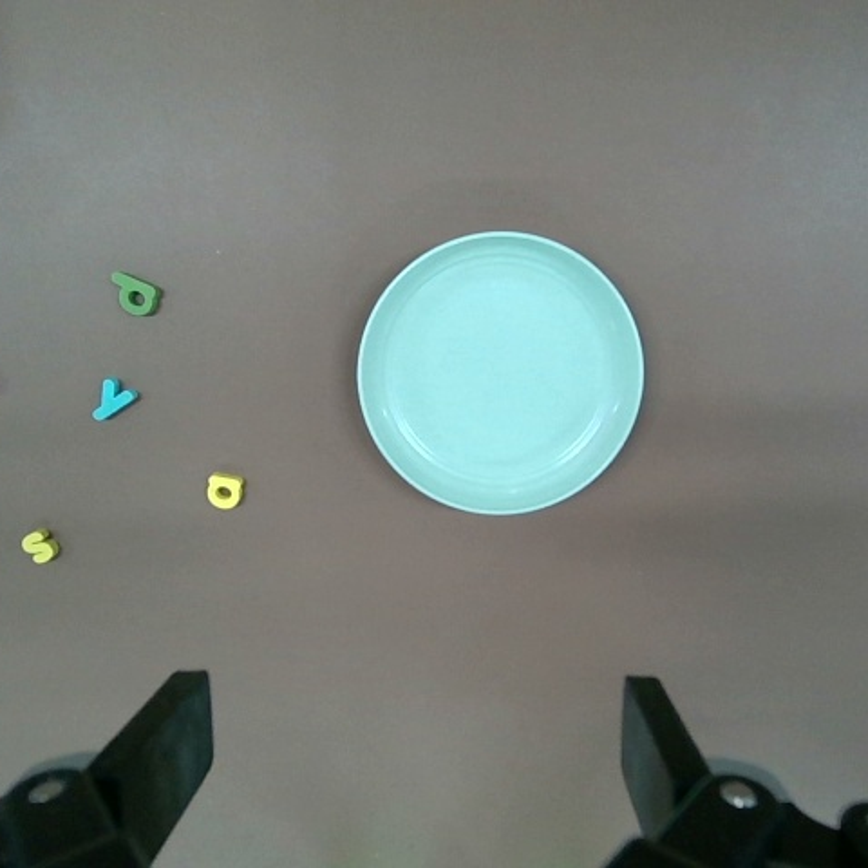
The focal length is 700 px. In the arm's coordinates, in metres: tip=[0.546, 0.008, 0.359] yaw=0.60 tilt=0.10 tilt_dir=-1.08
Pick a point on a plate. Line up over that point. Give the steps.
Plate: at (503, 369)
Spot straight below the gripper: (454, 414)
Gap right in the picture ~ 0.036 m
Gap up in the picture ~ 0.032 m
Picture right, in the arm's axes = (cos(yaw), sin(yaw)) = (cos(0.60), sin(0.60)) = (0.825, 0.565)
Picture up, in the arm's axes = (-sin(yaw), cos(yaw)) = (-0.565, 0.825)
Move = gap right * picture right + gap up * picture up = 0.036 * (0.825, 0.565) + 0.032 * (-0.565, 0.825) = (0.012, 0.047) m
Goal = tip + move = (0.546, 0.008) + (0.012, 0.047) = (0.558, 0.055) m
Distance to move = sqrt(0.012**2 + 0.047**2) = 0.049 m
Lined up before the move (within 0.02 m)? 0.049 >= 0.02, so no
